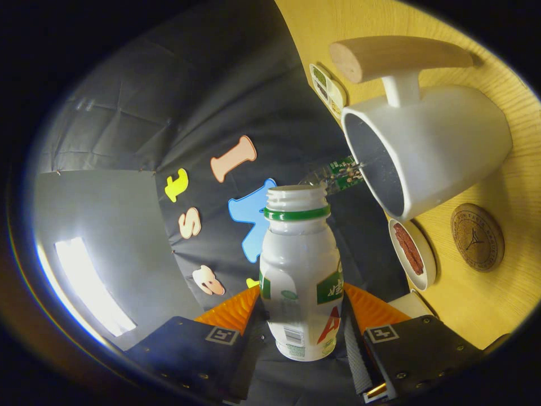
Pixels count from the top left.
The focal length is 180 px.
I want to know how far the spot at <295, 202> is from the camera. Around 9 cm.
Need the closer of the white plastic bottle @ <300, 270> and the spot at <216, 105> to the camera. The white plastic bottle @ <300, 270>.
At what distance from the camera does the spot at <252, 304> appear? Around 10 cm.
